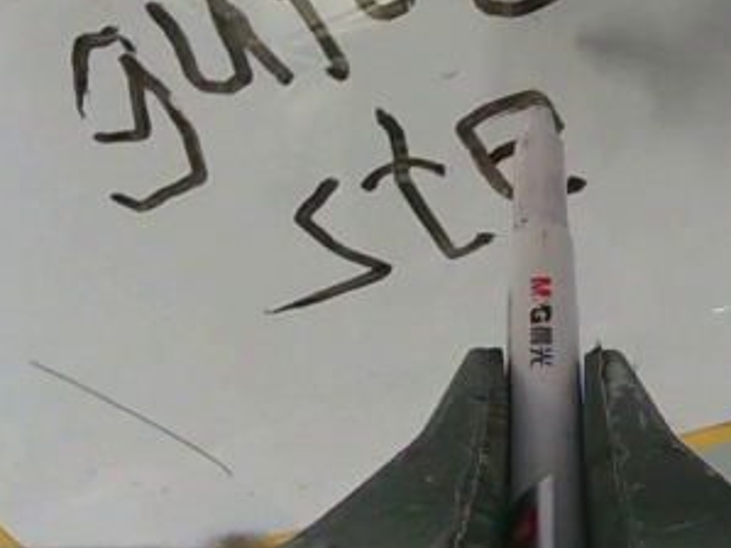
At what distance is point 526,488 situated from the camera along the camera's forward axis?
0.111 metres

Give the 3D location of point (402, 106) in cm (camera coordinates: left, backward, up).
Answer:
(-0.7, -19.7, 3.1)

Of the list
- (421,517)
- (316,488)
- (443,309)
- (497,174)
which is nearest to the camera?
(421,517)

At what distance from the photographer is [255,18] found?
0.618 ft

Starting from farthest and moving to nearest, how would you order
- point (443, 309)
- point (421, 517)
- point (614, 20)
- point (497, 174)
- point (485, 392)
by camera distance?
point (443, 309) > point (497, 174) > point (614, 20) > point (485, 392) > point (421, 517)

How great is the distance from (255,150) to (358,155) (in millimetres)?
19

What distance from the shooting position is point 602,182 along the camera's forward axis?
20.2cm

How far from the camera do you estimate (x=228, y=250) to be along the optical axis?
0.224m

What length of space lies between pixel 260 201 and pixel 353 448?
76 mm

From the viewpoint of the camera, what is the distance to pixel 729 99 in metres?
0.187

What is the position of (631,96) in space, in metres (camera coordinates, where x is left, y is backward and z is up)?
(-0.049, -0.189, 0.033)

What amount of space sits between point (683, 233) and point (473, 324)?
0.051 m

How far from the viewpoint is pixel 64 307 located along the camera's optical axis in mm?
239

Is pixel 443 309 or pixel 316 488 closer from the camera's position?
pixel 443 309

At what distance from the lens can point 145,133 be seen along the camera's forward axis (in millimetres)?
207

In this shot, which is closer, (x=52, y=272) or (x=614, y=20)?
(x=614, y=20)

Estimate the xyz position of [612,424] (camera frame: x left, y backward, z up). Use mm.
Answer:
(-26, -108, -16)

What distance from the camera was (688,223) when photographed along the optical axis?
8.13 inches

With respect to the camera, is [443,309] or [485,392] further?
[443,309]

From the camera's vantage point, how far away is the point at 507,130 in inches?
7.76

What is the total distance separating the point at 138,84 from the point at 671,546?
14.9 cm

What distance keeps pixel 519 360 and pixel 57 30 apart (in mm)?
111

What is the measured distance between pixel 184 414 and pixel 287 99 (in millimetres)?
93
